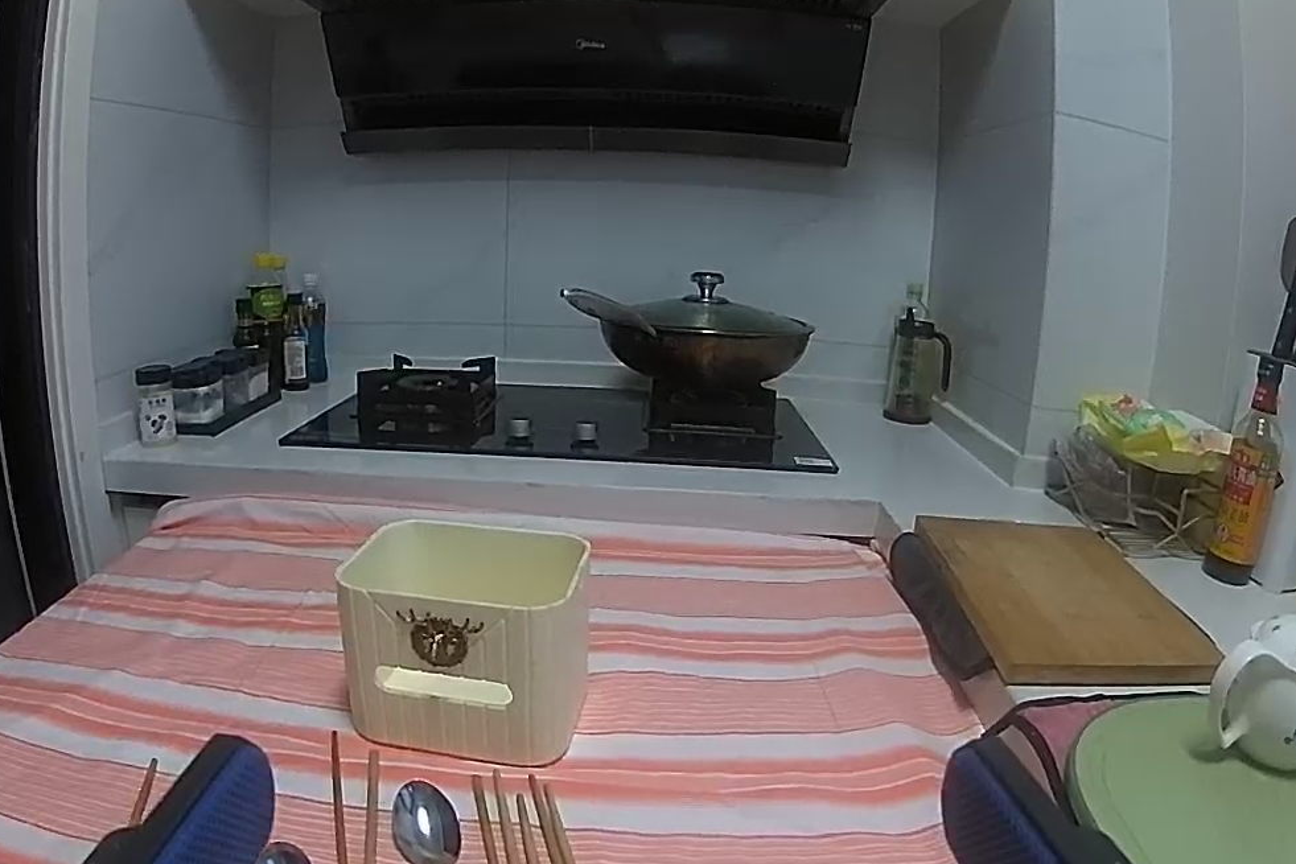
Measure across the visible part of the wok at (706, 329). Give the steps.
Physical span: about 30.0 cm
Edges: (603, 334), (810, 325)
Apparent span = sqrt((810 - 603)^2 + (334 - 325)^2) = 207 px
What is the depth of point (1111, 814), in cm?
36.6
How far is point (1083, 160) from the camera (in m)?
0.844
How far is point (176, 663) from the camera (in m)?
0.611
